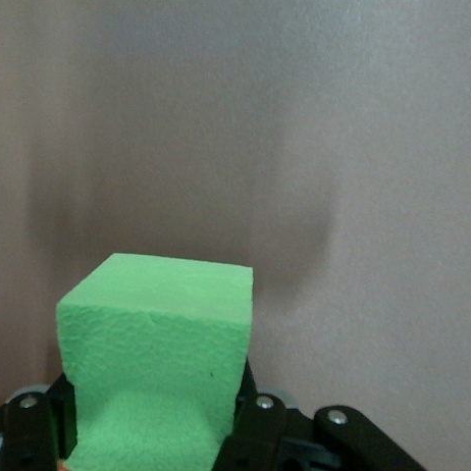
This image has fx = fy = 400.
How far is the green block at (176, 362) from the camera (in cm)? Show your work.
True span ≈ 5.4 cm
Opposite edges: (63, 362), (244, 362)
Apparent span = 244 - 63 = 181 px
Depth = focal length * true span / apparent span = 400 * 5.4 / 181 = 11.9 cm
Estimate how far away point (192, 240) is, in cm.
19.0
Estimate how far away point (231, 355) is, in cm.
11.3
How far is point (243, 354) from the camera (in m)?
0.11
